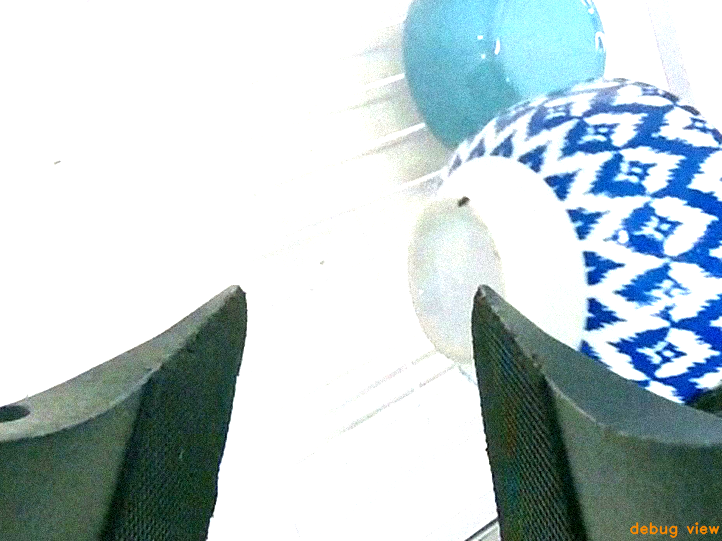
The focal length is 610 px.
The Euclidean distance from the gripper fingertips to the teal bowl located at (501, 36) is 18 centimetres.
